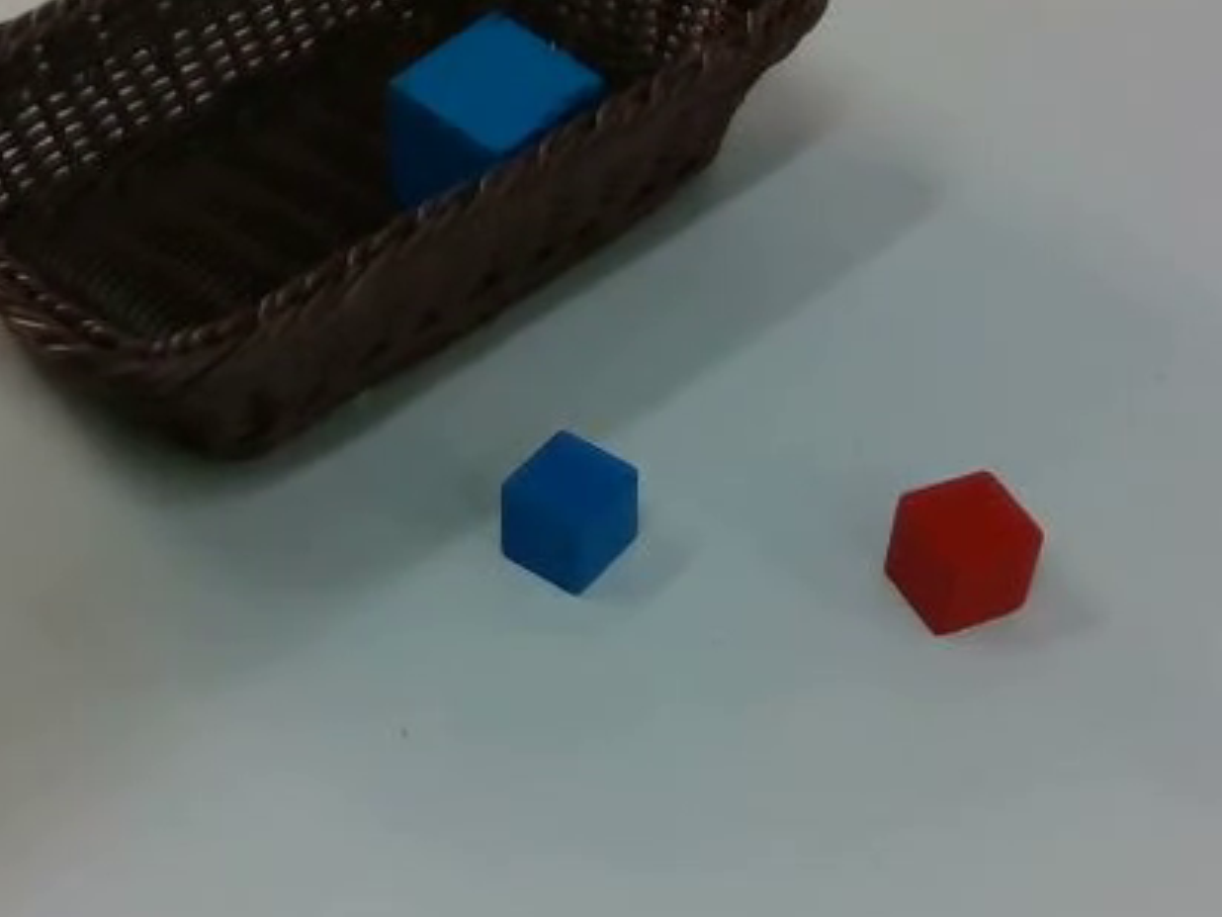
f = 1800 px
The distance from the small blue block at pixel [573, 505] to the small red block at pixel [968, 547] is 4.1 in.
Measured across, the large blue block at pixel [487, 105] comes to 2.5 in.
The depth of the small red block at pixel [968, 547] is 19.0 in.
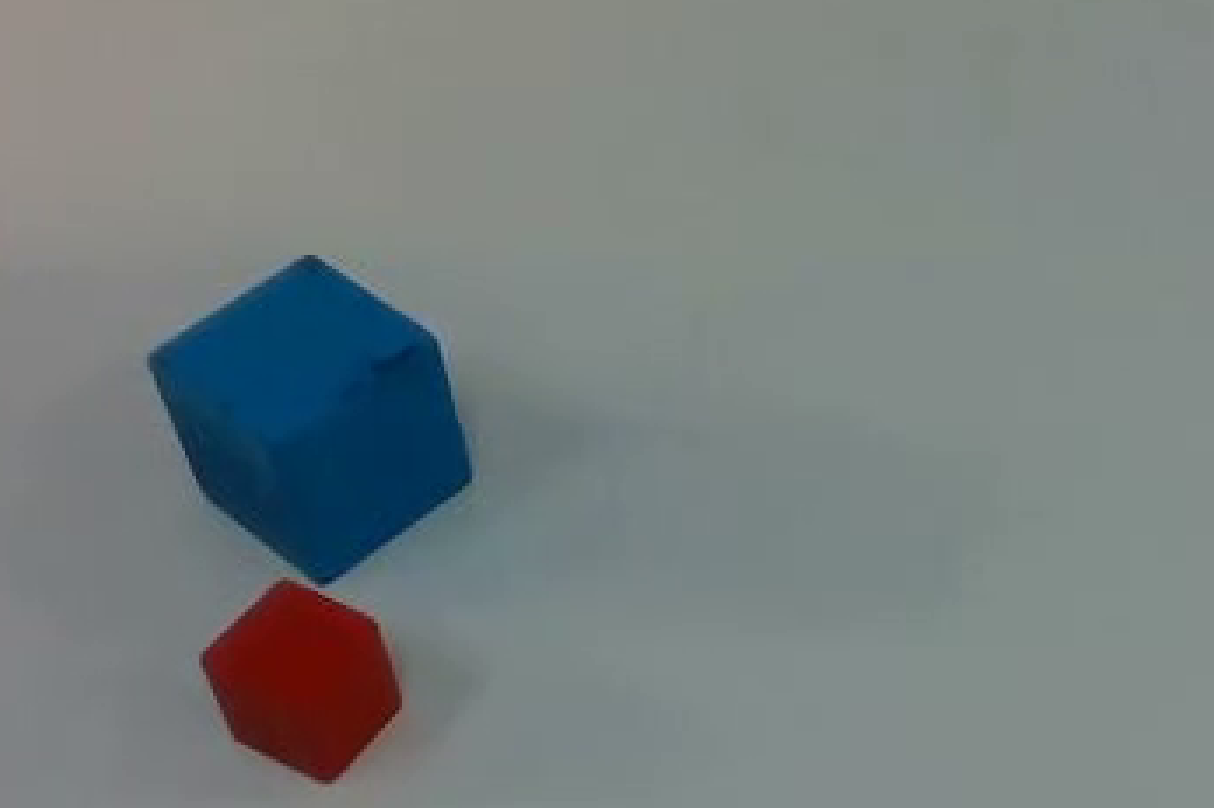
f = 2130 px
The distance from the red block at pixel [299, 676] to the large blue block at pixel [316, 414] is 2.5 in.
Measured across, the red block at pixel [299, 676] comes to 1.6 in.
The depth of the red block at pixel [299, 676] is 18.4 in.
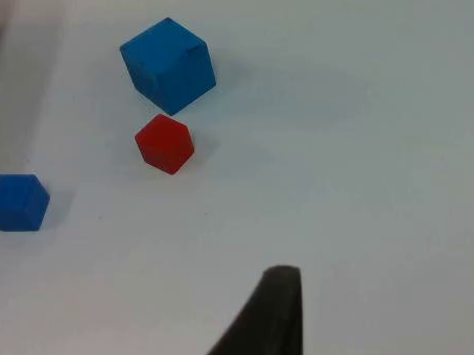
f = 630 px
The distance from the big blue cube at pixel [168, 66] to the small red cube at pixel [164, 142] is 2.5 in.
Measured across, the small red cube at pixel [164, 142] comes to 1.6 in.
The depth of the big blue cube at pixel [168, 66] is 19.3 in.
